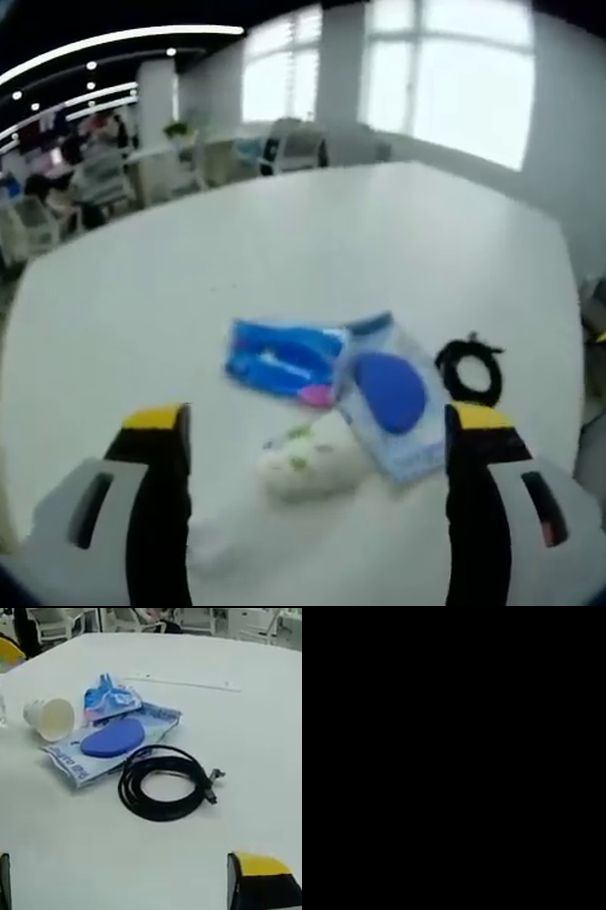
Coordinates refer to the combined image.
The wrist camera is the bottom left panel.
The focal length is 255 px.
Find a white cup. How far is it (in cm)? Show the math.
Location: (52, 716)
Endpoints: (26, 723), (74, 717)
Span in the image = sqrt((74 - 26)**2 + (723 - 717)**2) = 48 px
Real span ~ 8.3 cm
Distance = focal length * real span / span in the image = 255 * 8.3 / 48 = 44.1 cm
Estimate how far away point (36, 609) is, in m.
2.753
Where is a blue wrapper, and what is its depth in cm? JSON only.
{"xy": [110, 697], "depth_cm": 43.3}
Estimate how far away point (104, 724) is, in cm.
44.2
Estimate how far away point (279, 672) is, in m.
0.638
